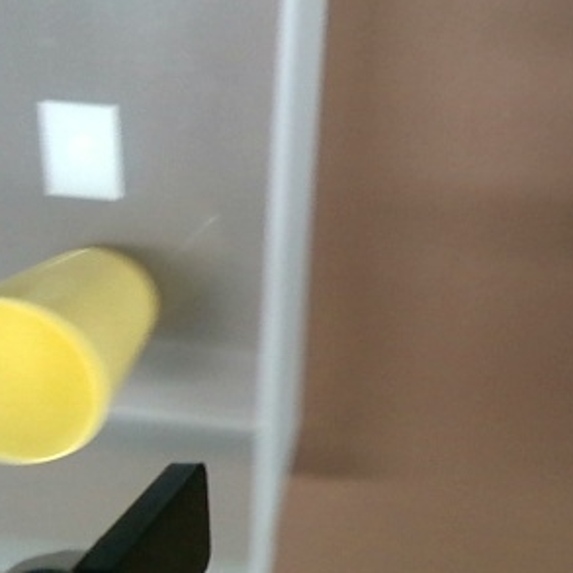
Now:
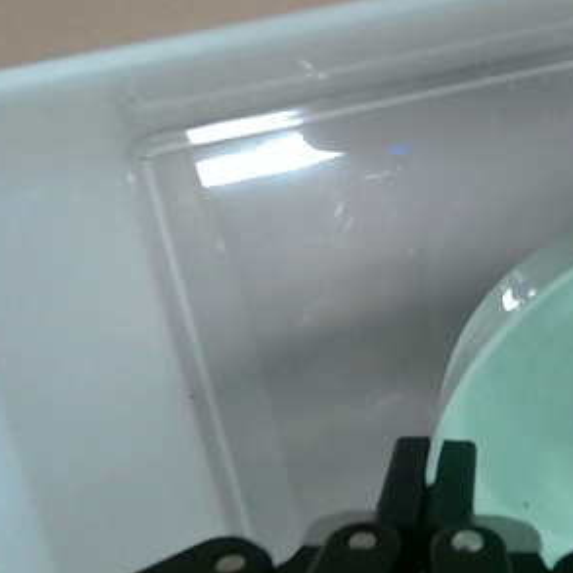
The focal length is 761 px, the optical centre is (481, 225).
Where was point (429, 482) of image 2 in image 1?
on the gripper
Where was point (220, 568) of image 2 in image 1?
on the gripper
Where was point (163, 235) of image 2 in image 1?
out of view
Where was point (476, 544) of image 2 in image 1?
on the gripper
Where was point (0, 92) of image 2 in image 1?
out of view
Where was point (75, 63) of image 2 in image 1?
out of view
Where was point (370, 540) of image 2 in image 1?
on the gripper
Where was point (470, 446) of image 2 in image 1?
on the gripper
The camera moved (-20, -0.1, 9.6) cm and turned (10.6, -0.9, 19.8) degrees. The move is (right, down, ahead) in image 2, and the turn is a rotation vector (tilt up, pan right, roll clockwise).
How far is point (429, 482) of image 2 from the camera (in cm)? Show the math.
Same point in image 1: it moves with the camera, so can't triangulate
Depth ≈ 14.2 cm
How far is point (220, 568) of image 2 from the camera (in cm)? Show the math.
Same point in image 1: it moves with the camera, so can't triangulate
Depth ≈ 10.8 cm
